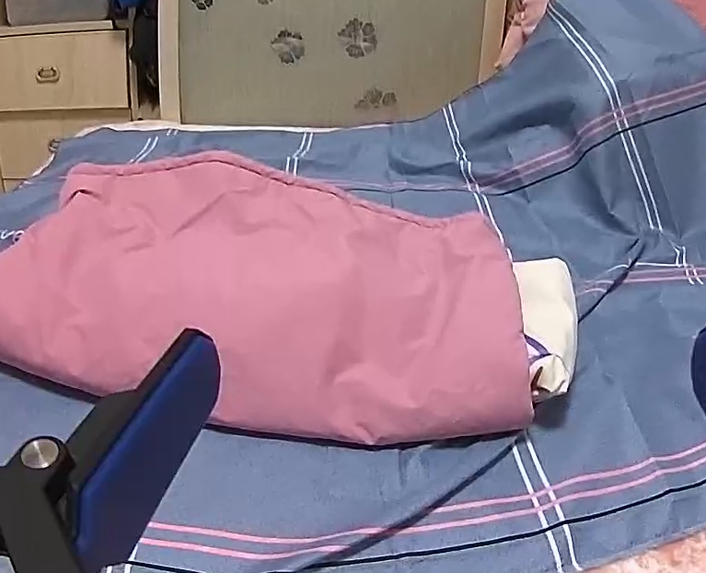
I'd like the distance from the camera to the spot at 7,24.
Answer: 119.1 centimeters
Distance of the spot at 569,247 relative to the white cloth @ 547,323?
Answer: 31.0 centimeters
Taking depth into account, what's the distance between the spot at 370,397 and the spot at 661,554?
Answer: 25.6 centimeters
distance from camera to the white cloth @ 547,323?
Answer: 48.1 centimeters
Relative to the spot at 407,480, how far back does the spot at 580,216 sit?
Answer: 40.7 centimeters
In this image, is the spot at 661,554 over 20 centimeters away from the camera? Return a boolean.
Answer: true
